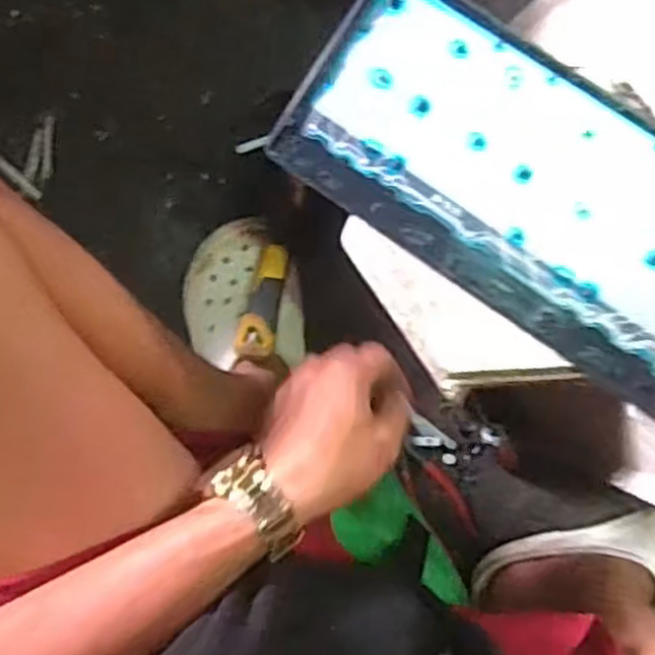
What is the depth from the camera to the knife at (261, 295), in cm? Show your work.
Edge pixels: (273, 241), (253, 360)
Actual size across the line of sight ≈ 10.2 cm
Size in pixels = √((273 - 253)² + (360 - 241)²) = 121 px
Focal length ≈ 760 px
Distance = focal length · actual size / size in pixels = 760 · 10.2 / 121 = 64.1 cm
